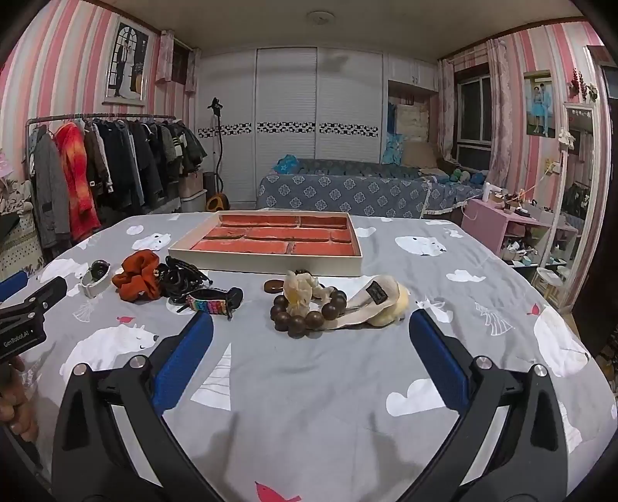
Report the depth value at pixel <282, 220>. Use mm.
Roughly 578 millimeters

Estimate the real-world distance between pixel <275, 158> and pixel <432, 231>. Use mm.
Roughly 3282 millimeters

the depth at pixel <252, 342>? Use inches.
Roughly 9 inches

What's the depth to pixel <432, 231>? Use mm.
Roughly 533 millimeters

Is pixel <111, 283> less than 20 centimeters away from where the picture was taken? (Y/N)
N

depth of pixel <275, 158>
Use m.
Roughly 3.44 meters

